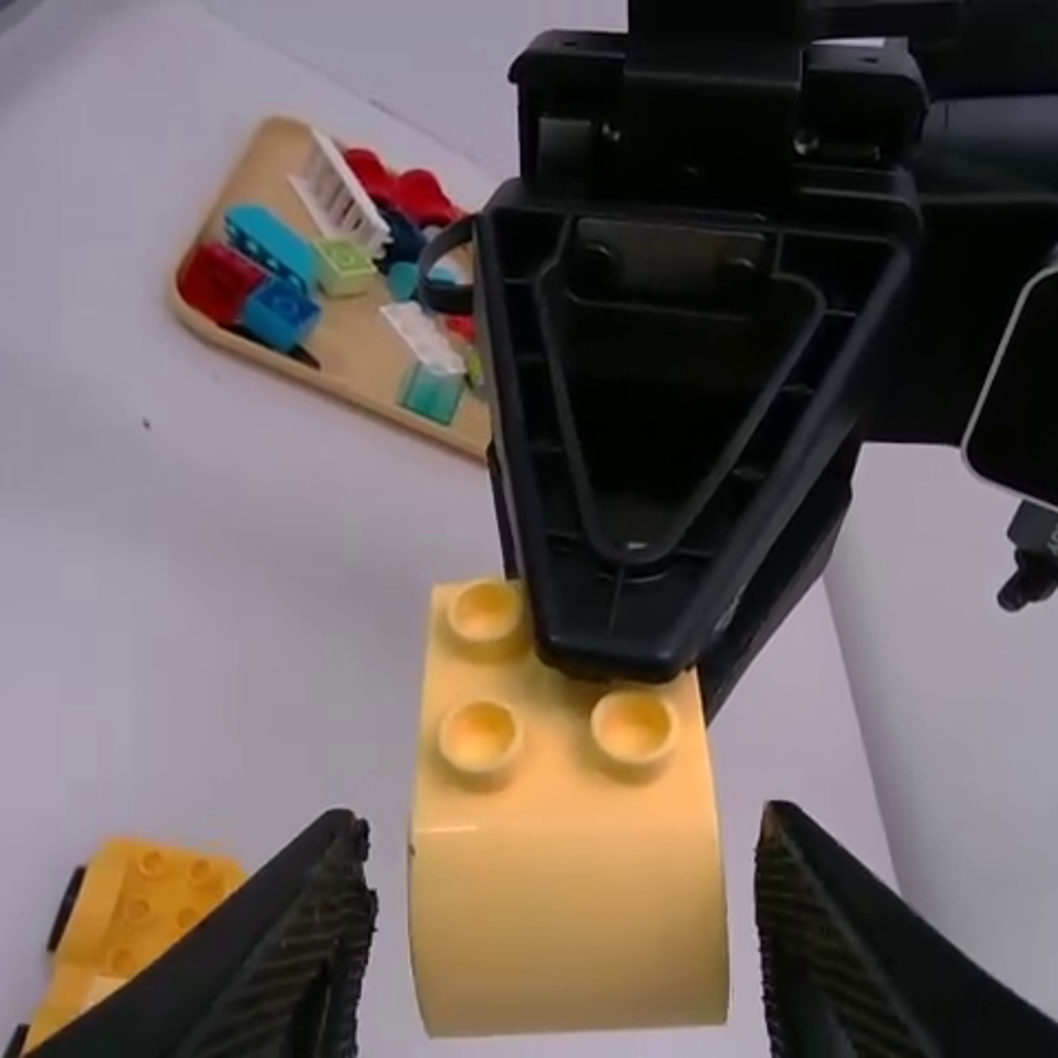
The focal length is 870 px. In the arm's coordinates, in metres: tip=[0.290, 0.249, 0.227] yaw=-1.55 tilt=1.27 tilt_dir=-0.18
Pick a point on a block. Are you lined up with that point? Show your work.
Block: pixel (567, 929)
Going straight down, the gripper lands at: (564, 855)
Error right in the image ≈ -0.002 m
Error up in the image ≈ -0.009 m
Image right, in the arm's axes = (cos(yaw), sin(yaw)) = (cos(-1.55), sin(-1.55)) = (0.021, -1.000)
Image up, in the arm's axes = (-sin(yaw), cos(yaw)) = (1.000, 0.021)
Move = error right × image right + error up × image up = -0.002 × (0.021, -1.000) + (-0.009) × (1.000, 0.021) = (-0.009, 0.002) m
Target = tip + move = (0.290, 0.249) + (-0.009, 0.002) = (0.281, 0.251) m
Length of the move = √((-0.009)² + 0.002²) = 0.009 m
Lined up (within 0.02 m)? 0.009 < 0.02, so yes
